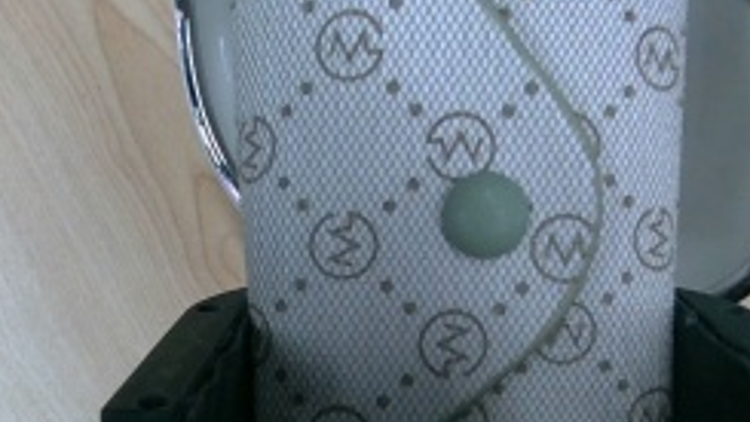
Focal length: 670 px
required jaw opening for the round snap button (mm) = 10
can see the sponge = Nope.
